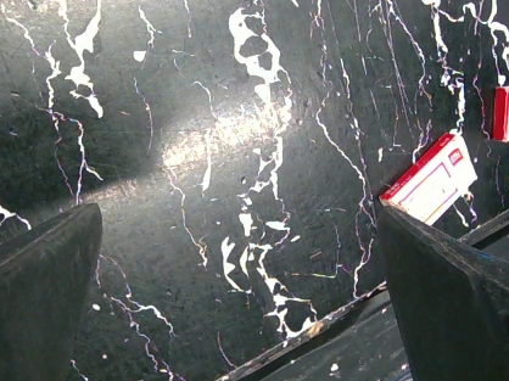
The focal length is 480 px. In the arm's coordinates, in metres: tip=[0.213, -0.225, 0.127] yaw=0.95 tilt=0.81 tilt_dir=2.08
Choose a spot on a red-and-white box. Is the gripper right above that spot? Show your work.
Red-and-white box: at (441, 177)
Spot straight below the gripper: (151, 163)
Gap right in the picture ~ 0.190 m
Gap up in the picture ~ -0.019 m
Picture right, in the arm's axes = (cos(yaw), sin(yaw)) = (cos(0.95), sin(0.95)) = (0.582, 0.813)
Picture up, in the arm's axes = (-sin(yaw), cos(yaw)) = (-0.813, 0.582)
Move = gap right * picture right + gap up * picture up = 0.190 * (0.582, 0.813) + (-0.019) * (-0.813, 0.582) = (0.126, 0.143) m
Goal = tip + move = (0.213, -0.225) + (0.126, 0.143) = (0.339, -0.082) m
Length of the move = sqrt(0.126**2 + 0.143**2) = 0.191 m
Lined up (within 0.02 m)? 0.191 >= 0.02, so no
